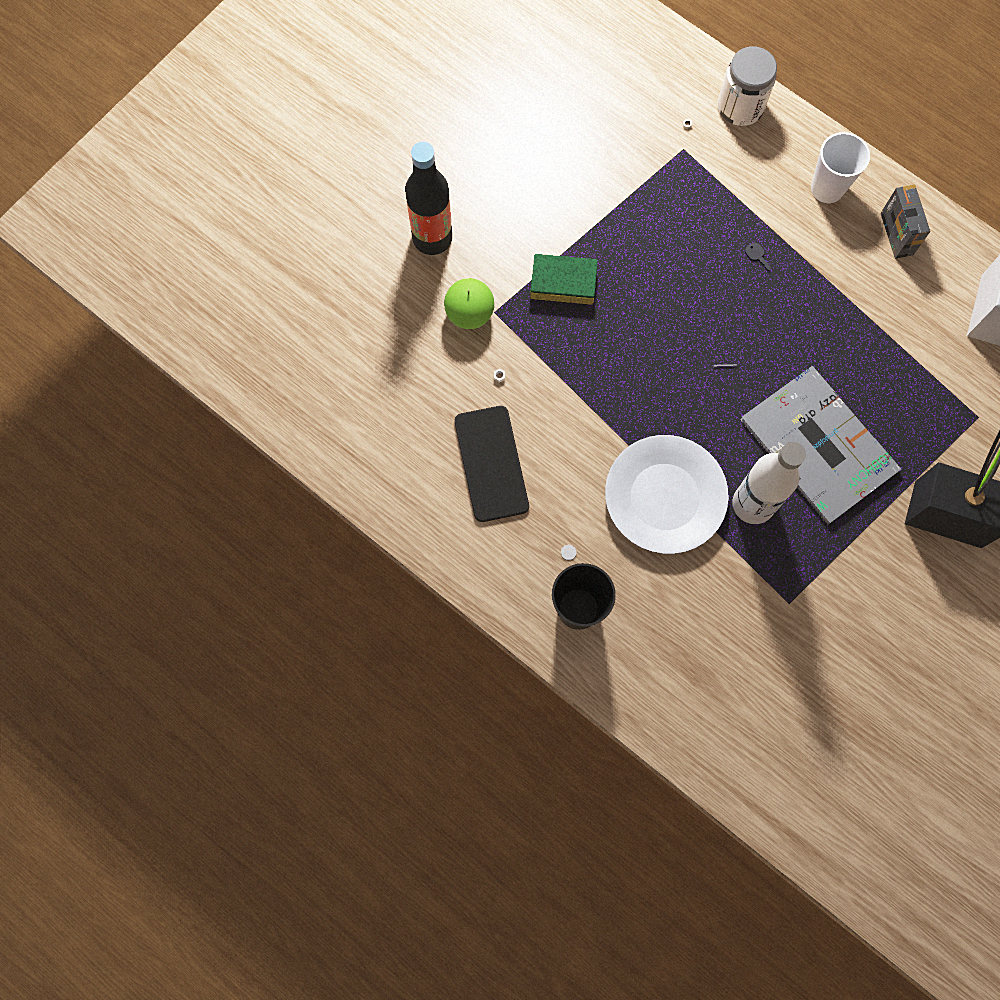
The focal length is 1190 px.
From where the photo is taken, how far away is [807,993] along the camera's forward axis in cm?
205.4

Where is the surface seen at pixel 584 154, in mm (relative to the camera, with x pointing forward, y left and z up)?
(1799, -128, 522)

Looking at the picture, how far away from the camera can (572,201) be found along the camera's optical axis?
1778mm

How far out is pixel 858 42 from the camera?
8.370ft

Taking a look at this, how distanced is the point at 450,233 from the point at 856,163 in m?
0.599

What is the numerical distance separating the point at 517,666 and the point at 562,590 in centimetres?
64.5

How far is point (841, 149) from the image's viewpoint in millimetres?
1731

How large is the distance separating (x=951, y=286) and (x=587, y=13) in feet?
2.300

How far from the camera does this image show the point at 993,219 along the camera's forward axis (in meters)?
2.441

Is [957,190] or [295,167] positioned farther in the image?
[957,190]

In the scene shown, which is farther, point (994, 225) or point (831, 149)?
point (994, 225)

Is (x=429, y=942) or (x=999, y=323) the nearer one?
(x=999, y=323)

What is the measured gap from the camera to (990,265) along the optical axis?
1713mm

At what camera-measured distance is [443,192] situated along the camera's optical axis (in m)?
1.616

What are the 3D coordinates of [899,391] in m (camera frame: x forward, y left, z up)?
(1.699, -0.570, 0.155)

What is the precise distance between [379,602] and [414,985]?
675 millimetres

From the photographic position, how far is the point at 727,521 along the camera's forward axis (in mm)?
1649
